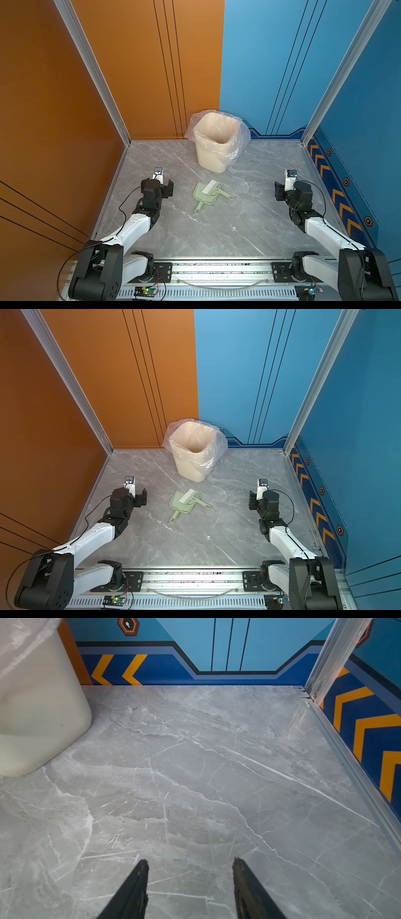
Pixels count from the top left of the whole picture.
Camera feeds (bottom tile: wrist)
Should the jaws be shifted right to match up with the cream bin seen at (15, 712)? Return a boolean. false
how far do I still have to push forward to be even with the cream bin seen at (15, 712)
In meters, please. 0.169
